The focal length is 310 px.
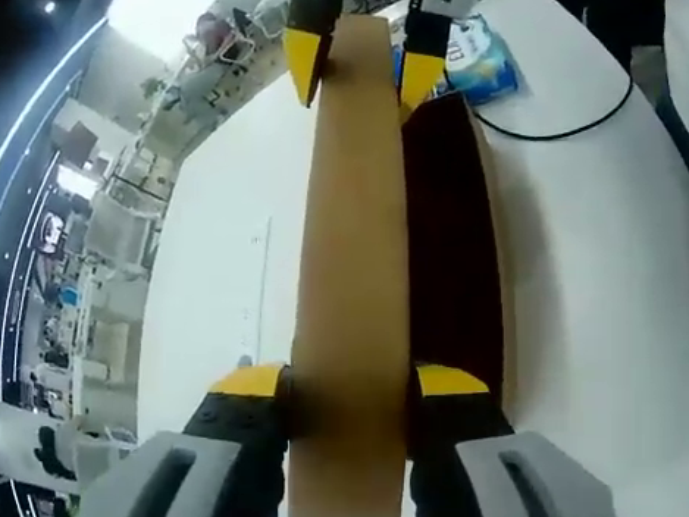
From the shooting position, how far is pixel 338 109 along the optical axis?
13.5cm

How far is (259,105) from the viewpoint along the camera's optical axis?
729 mm

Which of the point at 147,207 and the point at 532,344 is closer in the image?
the point at 532,344

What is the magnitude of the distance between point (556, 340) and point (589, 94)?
266 millimetres

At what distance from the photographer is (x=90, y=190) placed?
2.553 m

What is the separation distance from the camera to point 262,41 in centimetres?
272.0

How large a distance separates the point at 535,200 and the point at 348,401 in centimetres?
26.0

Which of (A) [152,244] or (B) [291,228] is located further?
(A) [152,244]

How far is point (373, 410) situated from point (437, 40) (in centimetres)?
16.8

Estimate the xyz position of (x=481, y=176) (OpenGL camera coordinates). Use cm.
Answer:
(9.9, 5.7, -20.3)

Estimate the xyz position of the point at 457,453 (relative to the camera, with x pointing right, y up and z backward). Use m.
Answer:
(0.026, -0.046, -0.059)

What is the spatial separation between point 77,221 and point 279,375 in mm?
3519

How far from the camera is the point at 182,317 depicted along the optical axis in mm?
626

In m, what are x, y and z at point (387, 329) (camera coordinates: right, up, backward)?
(0.015, -0.026, -0.109)

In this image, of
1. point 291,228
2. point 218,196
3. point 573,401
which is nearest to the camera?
point 573,401

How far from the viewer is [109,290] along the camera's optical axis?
2.180 meters

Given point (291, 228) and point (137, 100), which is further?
point (137, 100)

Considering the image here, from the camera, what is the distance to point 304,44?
5.17 inches

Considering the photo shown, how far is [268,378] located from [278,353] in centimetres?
32.5

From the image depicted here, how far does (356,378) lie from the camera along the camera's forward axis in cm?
10.3

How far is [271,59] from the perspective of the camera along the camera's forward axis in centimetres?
276.5

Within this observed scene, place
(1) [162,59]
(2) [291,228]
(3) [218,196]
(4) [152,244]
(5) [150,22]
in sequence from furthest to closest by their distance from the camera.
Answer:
(1) [162,59] > (5) [150,22] > (4) [152,244] > (3) [218,196] > (2) [291,228]

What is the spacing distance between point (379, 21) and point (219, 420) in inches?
9.14
